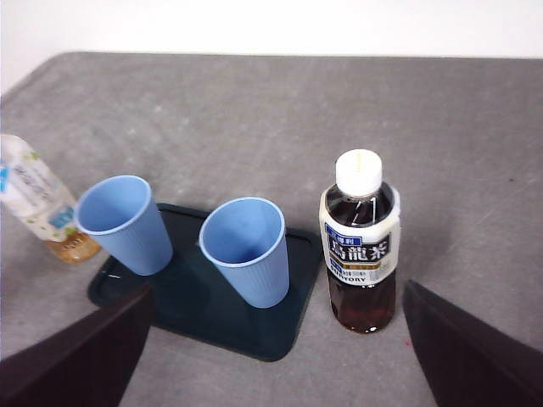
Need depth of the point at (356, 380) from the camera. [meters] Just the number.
0.363
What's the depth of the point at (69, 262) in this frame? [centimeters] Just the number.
50.5
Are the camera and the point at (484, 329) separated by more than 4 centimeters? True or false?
true
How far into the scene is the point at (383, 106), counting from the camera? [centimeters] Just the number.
61.7
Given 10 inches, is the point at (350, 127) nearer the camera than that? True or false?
false
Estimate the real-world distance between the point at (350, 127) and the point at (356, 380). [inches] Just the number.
14.6
